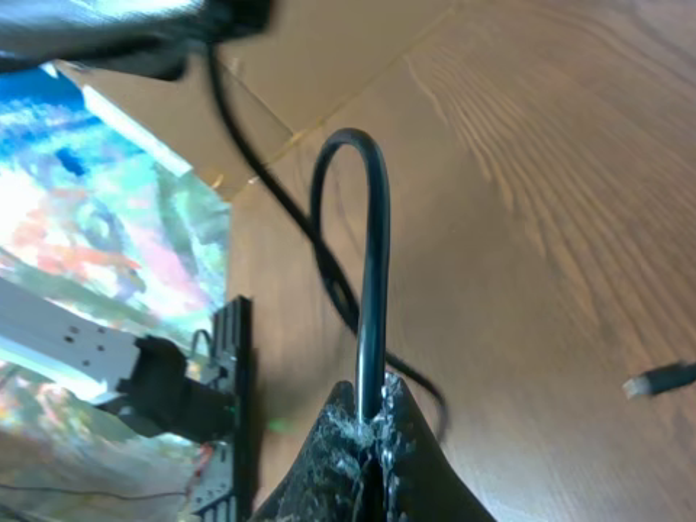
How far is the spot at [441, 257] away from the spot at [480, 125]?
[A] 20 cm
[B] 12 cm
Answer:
A
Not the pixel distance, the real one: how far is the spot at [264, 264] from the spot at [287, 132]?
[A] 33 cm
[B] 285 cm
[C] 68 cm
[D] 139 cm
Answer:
A
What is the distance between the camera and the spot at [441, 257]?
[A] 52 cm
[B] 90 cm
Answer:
A
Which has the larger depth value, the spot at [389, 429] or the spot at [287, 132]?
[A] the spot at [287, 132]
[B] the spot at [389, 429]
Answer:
A
